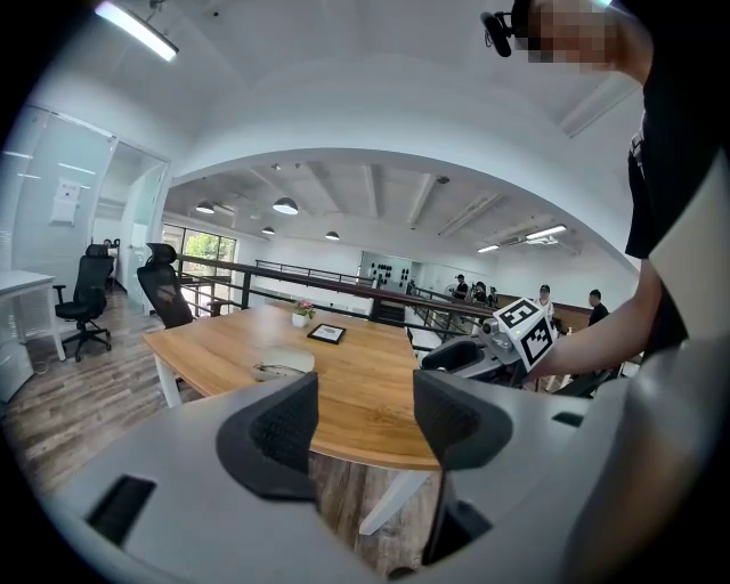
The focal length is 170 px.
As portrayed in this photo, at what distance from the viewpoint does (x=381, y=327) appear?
3.724ft

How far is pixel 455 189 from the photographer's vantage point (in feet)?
11.526

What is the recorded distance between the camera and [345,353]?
0.684m

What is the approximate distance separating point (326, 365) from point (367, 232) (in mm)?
5814

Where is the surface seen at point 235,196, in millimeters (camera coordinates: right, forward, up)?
(-4301, 4529, 3092)

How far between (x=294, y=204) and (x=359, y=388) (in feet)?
11.456

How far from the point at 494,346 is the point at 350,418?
34.3cm

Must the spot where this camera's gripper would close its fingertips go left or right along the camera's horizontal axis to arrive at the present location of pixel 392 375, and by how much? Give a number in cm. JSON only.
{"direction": "right", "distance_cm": 9.2}

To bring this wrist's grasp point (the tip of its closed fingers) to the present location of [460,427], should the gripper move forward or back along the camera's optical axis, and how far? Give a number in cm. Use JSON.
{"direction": "back", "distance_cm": 6.0}

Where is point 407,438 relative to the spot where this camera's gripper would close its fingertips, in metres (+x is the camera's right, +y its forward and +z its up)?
(0.087, 0.197, -0.280)

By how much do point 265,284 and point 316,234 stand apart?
119.26 inches

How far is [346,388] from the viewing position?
1.514ft

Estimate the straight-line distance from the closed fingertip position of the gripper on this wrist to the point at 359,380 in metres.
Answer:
0.471

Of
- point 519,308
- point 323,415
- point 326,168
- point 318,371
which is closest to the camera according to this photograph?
point 519,308

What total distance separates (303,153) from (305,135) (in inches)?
6.94

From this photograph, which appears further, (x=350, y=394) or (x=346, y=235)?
(x=346, y=235)

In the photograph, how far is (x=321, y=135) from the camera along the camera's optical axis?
4.025ft

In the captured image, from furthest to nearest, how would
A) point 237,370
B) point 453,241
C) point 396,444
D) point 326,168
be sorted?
point 453,241, point 326,168, point 237,370, point 396,444

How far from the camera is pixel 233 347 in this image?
506 mm

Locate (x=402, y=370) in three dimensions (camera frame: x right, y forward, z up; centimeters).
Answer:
(14.5, 62.7, -31.5)

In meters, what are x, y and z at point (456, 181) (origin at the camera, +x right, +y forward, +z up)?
(2.044, 3.206, 2.399)

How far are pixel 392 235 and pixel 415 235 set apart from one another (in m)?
0.797

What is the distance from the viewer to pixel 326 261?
6.238 meters

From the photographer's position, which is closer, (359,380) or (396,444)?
(396,444)

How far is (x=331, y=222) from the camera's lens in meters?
5.996

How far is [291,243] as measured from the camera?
246.51 inches

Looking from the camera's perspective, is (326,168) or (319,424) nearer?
(319,424)
